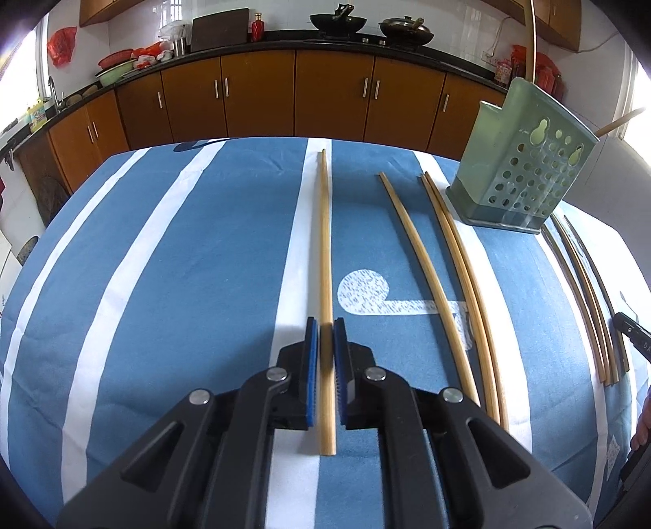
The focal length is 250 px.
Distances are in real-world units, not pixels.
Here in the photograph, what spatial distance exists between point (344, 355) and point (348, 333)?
4.8 cm

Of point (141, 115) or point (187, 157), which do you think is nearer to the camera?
point (187, 157)

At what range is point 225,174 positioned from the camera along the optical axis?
22.5 centimetres

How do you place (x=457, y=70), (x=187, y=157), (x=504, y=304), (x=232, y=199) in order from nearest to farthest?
(x=504, y=304) < (x=232, y=199) < (x=187, y=157) < (x=457, y=70)

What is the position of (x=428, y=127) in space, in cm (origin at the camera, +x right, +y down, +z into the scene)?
(58.0, -76.9, 115.6)

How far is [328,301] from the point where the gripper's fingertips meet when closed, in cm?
1.8

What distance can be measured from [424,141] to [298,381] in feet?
4.909

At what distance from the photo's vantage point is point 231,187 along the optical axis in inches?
8.28

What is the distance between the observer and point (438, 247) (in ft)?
0.596

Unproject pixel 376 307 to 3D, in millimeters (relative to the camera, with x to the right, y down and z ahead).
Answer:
(31, 25, 145)

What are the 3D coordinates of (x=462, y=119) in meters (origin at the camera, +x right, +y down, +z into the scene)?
(0.778, -0.827, 1.077)

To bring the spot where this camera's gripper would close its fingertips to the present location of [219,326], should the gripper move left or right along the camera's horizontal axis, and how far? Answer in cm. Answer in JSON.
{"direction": "left", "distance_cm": 5.8}

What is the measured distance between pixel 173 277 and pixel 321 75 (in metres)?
1.251

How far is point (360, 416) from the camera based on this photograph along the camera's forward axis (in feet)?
0.201

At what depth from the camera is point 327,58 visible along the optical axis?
897 millimetres

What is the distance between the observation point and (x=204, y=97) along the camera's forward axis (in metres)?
1.009

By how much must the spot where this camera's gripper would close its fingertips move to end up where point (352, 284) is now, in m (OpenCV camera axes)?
(0.017, -0.023, 0.023)

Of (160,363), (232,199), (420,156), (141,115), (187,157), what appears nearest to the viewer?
(160,363)

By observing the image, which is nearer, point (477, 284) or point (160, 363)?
point (160, 363)

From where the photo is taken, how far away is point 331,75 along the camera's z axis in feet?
3.173

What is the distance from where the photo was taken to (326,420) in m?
0.099

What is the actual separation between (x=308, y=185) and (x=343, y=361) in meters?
0.174

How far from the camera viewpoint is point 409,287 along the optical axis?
0.510 ft

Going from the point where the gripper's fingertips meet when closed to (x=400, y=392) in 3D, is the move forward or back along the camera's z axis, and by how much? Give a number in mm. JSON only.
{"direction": "back", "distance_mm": 66}

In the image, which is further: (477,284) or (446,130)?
(446,130)

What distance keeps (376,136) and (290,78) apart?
0.561 m

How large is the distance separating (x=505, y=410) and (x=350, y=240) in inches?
6.19
